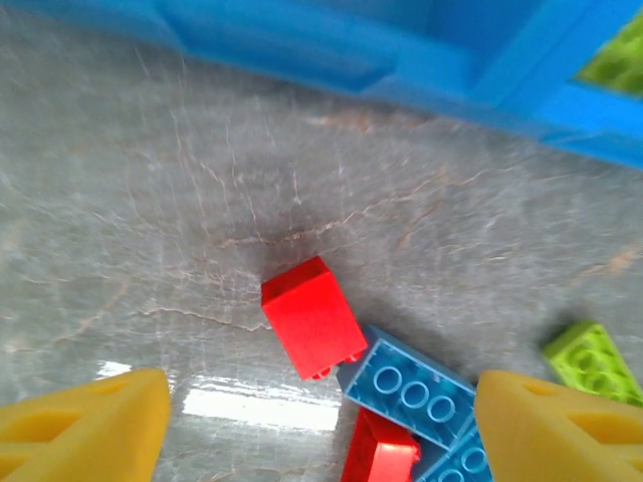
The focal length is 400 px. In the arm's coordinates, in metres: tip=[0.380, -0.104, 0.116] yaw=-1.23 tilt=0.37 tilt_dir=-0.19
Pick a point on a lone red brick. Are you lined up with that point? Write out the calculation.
Lone red brick: at (312, 316)
Going straight down, the gripper lands at: (290, 306)
Offset right in the picture ≈ 0.009 m
Offset up in the picture ≈ -0.005 m
Picture right, in the arm's axes = (cos(yaw), sin(yaw)) = (cos(-1.23), sin(-1.23)) = (0.334, -0.942)
Picture up, in the arm's axes = (-sin(yaw), cos(yaw)) = (0.942, 0.334)
Move = offset right × picture right + offset up × picture up = 0.009 × (0.334, -0.942) + (-0.005) × (0.942, 0.334) = (-0.002, -0.010) m
Target = tip + move = (0.380, -0.104) + (-0.002, -0.010) = (0.378, -0.114) m
Distance to move = √((-0.002)² + (-0.010)²) = 0.010 m
Lined up (within 0.02 m)? 0.010 < 0.02, so yes
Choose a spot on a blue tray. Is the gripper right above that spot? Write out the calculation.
Blue tray: at (302, 45)
Going straight down, the gripper lands at: (290, 306)
Offset right in the picture ≈ 0.003 m
Offset up in the picture ≈ 0.092 m
Picture right, in the arm's axes = (cos(yaw), sin(yaw)) = (cos(-1.23), sin(-1.23)) = (0.334, -0.942)
Picture up, in the arm's axes = (-sin(yaw), cos(yaw)) = (0.942, 0.334)
Move = offset right × picture right + offset up × picture up = 0.003 × (0.334, -0.942) + 0.092 × (0.942, 0.334) = (0.088, 0.028) m
Target = tip + move = (0.380, -0.104) + (0.088, 0.028) = (0.468, -0.076) m
Distance to move = √(0.088² + 0.028²) = 0.092 m
Lined up (within 0.02 m)? 0.092 ≥ 0.02, so no
